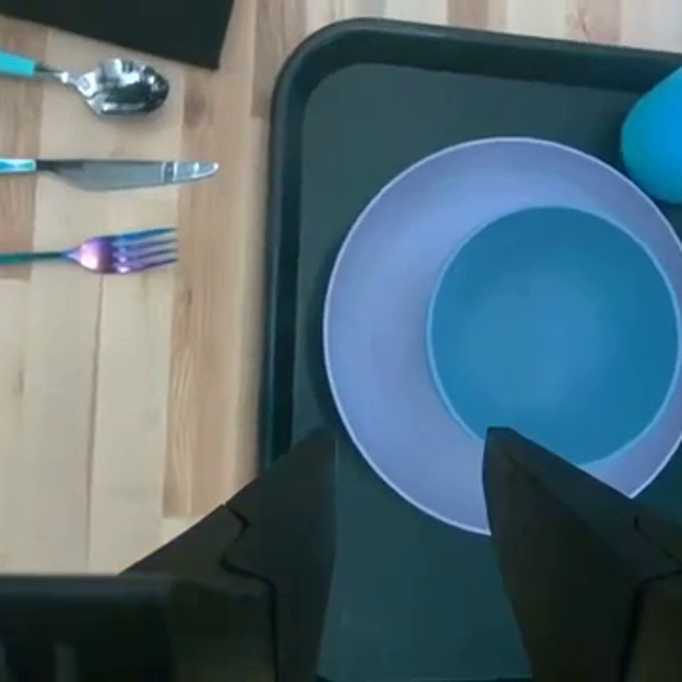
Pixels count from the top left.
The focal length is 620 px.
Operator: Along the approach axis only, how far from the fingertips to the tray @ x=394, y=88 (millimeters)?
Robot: 355
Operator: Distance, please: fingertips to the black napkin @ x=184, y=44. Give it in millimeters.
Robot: 380
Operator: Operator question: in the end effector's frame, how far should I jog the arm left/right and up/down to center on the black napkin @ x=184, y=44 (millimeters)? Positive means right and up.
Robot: -122, 99
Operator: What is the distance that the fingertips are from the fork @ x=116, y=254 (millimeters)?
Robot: 328
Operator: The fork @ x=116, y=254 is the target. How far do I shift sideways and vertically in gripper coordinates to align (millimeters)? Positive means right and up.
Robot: -160, -27
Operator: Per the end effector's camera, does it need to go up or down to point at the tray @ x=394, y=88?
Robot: up
